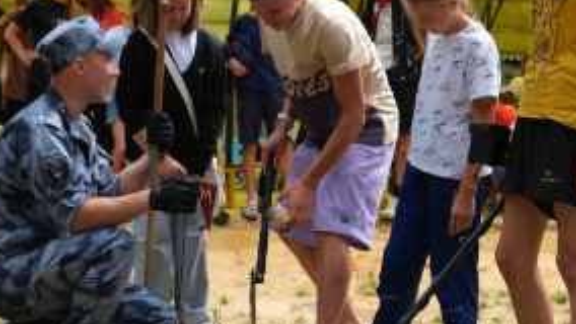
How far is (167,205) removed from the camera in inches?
163

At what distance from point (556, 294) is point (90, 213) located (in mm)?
3815

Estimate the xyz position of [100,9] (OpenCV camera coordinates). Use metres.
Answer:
(-0.88, -0.72, 6.81)

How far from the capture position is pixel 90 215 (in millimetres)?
4238

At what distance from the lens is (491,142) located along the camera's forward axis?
422 cm

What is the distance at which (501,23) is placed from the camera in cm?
2587

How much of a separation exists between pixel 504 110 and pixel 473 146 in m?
3.49

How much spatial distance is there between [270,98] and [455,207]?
5.59 metres

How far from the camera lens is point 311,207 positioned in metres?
4.87

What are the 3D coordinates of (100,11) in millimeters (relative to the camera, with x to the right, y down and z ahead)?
(-881, -709, 6819)

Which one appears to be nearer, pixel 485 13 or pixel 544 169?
pixel 544 169

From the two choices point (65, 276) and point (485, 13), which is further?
point (485, 13)

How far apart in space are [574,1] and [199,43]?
2.13m

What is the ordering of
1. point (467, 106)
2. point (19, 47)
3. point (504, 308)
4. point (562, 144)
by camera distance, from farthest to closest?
1. point (19, 47)
2. point (504, 308)
3. point (467, 106)
4. point (562, 144)

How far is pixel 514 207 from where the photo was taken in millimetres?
4077

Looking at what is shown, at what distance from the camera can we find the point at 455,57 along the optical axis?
4.64 meters

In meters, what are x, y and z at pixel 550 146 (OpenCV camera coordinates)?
(0.69, -0.04, 3.87)

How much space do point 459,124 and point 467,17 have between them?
353 mm

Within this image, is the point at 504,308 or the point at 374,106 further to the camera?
the point at 504,308

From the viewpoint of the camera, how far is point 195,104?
5661mm

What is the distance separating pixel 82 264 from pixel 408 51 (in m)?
4.92

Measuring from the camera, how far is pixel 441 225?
15.3ft

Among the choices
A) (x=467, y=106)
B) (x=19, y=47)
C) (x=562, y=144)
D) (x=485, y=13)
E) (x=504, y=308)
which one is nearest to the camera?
(x=562, y=144)
